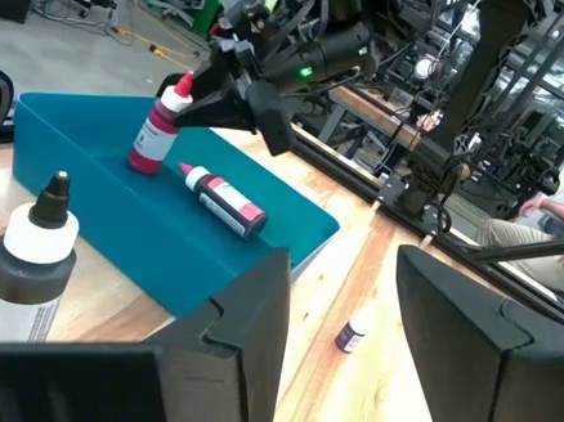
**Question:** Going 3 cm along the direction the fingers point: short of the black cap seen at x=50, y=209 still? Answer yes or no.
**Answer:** Yes.

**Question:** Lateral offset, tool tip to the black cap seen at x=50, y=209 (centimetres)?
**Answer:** Approximately 12.0 cm to the left.

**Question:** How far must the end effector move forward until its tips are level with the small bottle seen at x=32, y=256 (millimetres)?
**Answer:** Roughly 62 mm.

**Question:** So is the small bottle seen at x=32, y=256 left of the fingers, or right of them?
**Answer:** That's left.

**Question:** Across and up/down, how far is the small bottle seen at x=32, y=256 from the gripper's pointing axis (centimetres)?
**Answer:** Move 13.0 cm to the left and 3.0 cm down.

